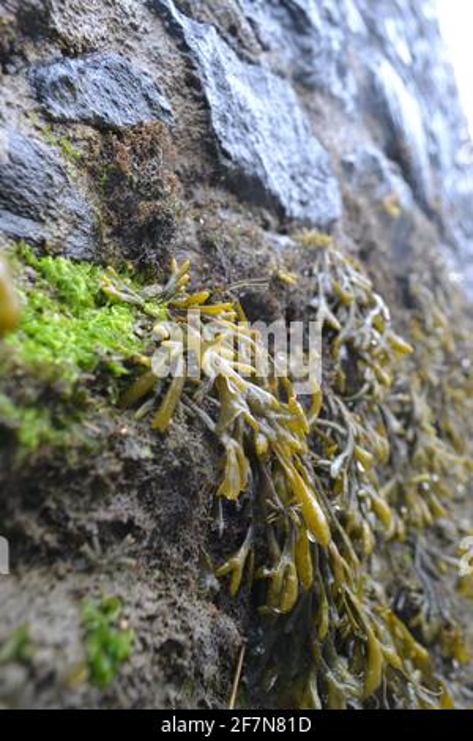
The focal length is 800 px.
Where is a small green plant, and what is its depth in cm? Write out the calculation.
Location: (104, 640)
Opposite edges: (104, 598), (106, 686)
Size in the image = sqrt((106 - 104)**2 + (686 - 598)**2) = 88 px
Actual size ~ 4.2 cm
Depth = focal length * actual size / size in the image = 800 * 4.2 / 88 = 38.2 cm
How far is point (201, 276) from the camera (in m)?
0.570
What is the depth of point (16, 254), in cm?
45.1
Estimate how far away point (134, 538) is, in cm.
42.9
